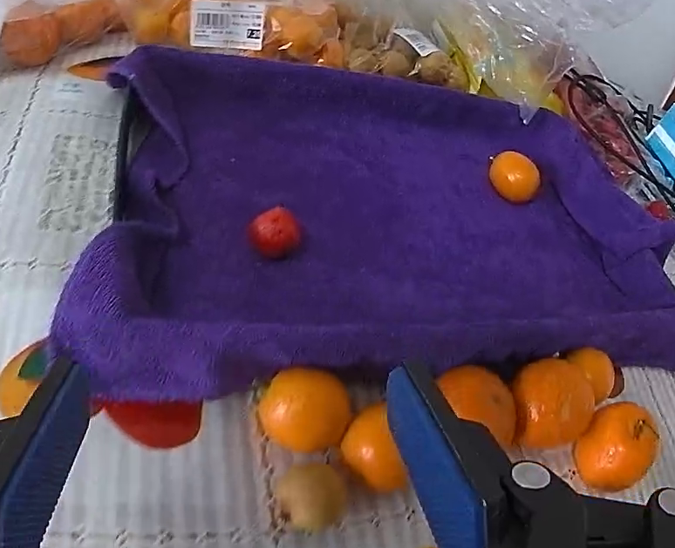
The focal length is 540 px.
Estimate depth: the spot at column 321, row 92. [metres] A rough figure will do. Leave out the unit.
0.34
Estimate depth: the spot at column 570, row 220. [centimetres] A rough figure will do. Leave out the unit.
37
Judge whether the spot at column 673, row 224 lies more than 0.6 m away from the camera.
no
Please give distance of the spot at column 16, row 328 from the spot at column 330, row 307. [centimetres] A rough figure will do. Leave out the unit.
14
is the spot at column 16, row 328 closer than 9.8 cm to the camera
no
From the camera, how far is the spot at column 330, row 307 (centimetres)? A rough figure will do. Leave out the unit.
25
